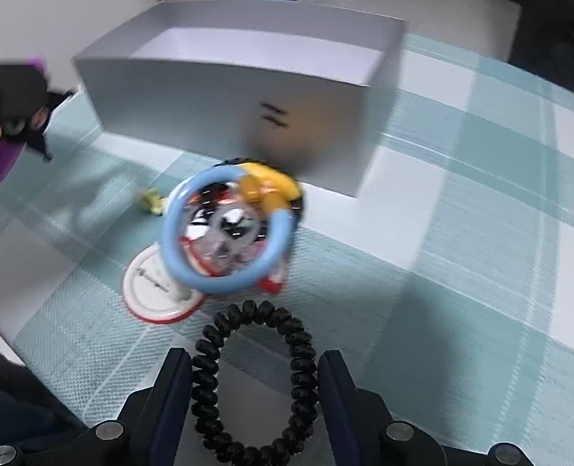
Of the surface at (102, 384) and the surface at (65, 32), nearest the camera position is the surface at (102, 384).
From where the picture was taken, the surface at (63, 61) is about 34 in away.
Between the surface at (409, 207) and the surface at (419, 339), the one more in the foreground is the surface at (419, 339).
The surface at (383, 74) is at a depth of 6 in.
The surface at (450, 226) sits 7 in from the camera.
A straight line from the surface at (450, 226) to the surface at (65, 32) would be 45 in long.
